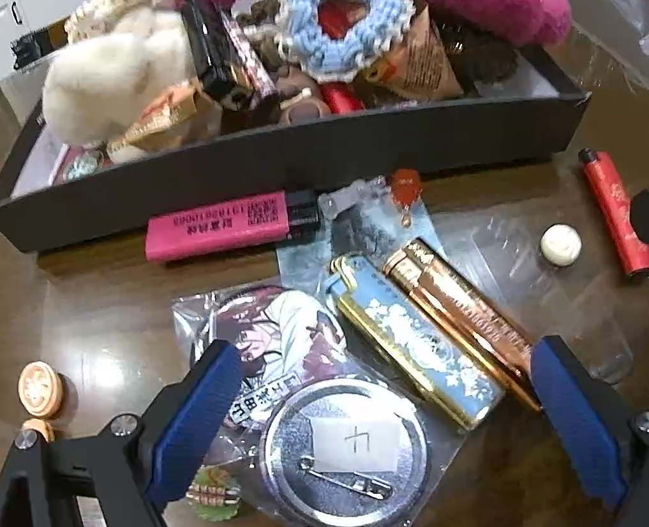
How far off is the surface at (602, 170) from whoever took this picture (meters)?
Estimated at 0.162 m.
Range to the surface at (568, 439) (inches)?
Roughly 3.0 in.
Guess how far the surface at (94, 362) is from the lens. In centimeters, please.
Looks like 14.7 cm.
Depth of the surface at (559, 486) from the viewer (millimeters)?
107 mm from the camera.
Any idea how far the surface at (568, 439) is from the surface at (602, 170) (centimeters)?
Just about 15.1 cm.
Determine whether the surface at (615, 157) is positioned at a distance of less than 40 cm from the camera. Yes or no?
Yes.
